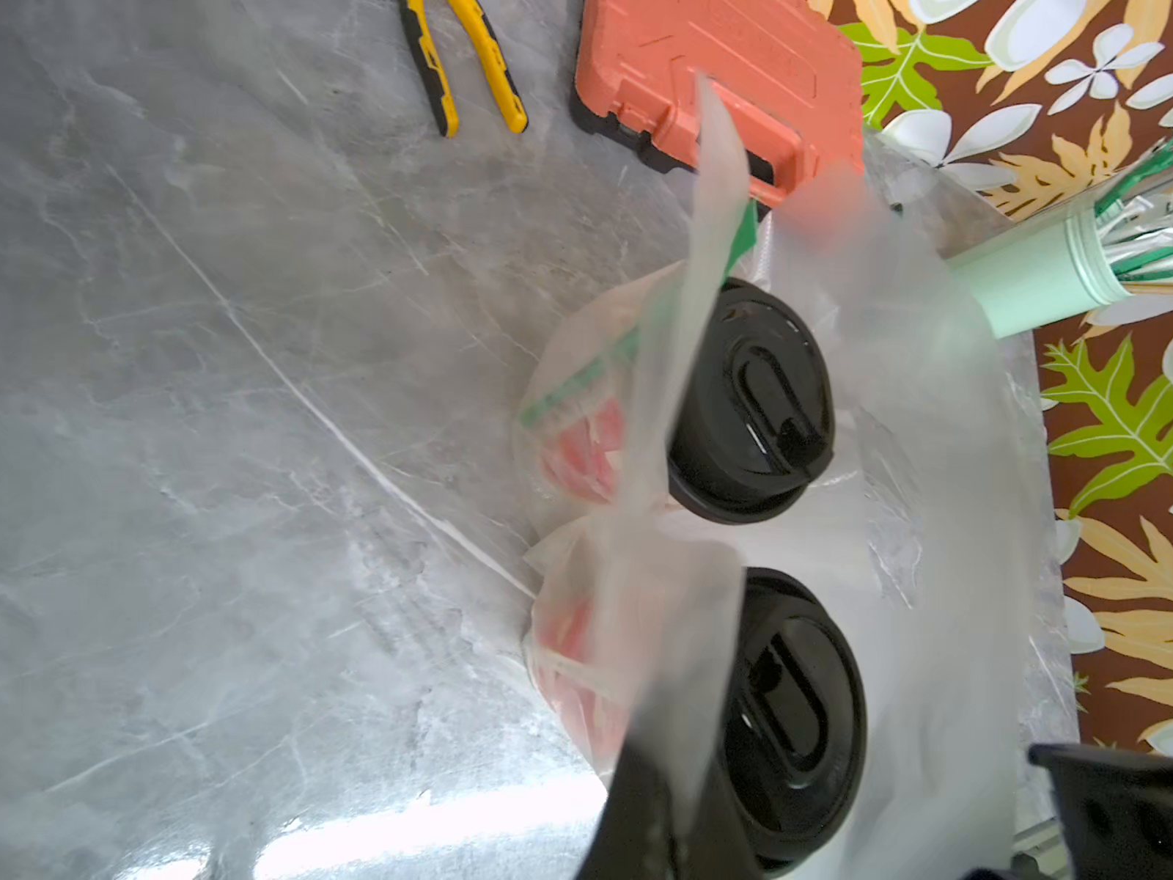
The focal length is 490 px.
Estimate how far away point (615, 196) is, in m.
0.378
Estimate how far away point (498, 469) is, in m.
0.304
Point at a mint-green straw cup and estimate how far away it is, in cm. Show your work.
Location: (1039, 276)
Opposite edges: (1016, 226), (1056, 320)
Apparent span = √((1056 − 1016)² + (320 − 226)²) = 102 px
Real span ≈ 10.0 cm
Depth = focal length × real span / apparent span = 490 × 10.0 / 102 = 48.0 cm
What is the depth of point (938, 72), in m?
0.541
